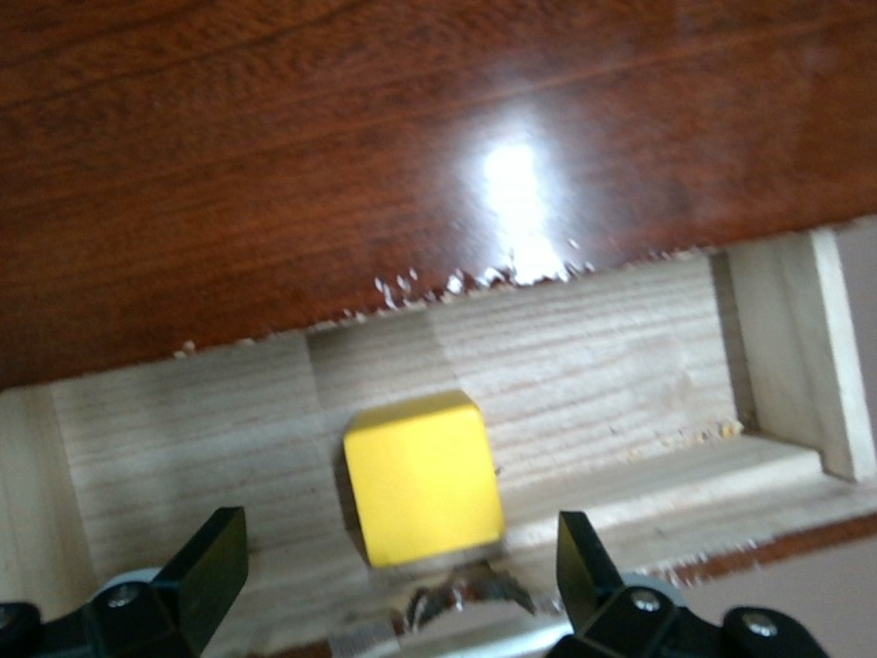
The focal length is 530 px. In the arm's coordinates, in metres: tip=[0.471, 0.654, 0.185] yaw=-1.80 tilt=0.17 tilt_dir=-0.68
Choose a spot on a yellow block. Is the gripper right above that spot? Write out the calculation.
Yellow block: at (418, 453)
Where the gripper would land: (405, 502)
Offset right in the image ≈ 0.005 m
Offset up in the image ≈ 0.018 m
Image right, in the arm's axes = (cos(yaw), sin(yaw)) = (cos(-1.80), sin(-1.80)) = (-0.227, -0.974)
Image up, in the arm's axes = (-sin(yaw), cos(yaw)) = (0.974, -0.227)
Move = offset right · image right + offset up · image up = 0.005 · (-0.227, -0.974) + 0.018 · (0.974, -0.227) = (0.016, -0.009) m
New position = tip + move = (0.471, 0.654) + (0.016, -0.009) = (0.487, 0.645) m
Length of the move = √(0.016² + (-0.009)²) = 0.018 m
Lined up (within 0.02 m)? 0.018 < 0.02, so yes
